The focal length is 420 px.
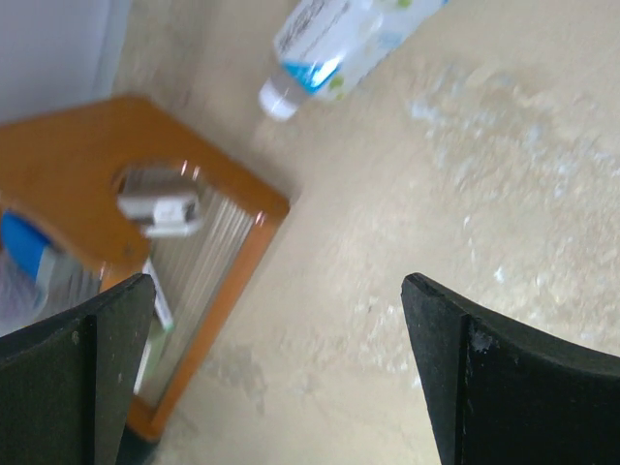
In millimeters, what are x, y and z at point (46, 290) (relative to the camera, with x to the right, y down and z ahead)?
(-188, 41, 284)

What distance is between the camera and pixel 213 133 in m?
0.377

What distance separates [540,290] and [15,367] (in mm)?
341

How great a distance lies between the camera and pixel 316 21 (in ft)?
0.803

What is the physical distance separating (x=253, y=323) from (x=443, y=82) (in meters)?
0.309

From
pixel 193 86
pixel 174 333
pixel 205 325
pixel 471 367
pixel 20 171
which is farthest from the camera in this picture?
pixel 174 333

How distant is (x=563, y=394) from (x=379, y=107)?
271 millimetres

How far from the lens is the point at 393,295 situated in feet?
1.243

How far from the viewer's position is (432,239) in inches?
13.44

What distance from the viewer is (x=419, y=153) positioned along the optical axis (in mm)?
316

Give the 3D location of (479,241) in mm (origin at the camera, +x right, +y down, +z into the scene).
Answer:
(128, 7, 327)

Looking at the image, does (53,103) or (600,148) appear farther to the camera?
(53,103)

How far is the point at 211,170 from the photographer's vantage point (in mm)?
353

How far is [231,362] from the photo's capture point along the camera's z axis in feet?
1.688

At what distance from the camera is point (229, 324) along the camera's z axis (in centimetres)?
48.4

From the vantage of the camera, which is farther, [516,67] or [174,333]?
[174,333]

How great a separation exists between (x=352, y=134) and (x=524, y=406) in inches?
10.74

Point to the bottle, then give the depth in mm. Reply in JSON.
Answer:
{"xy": [338, 34], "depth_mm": 242}
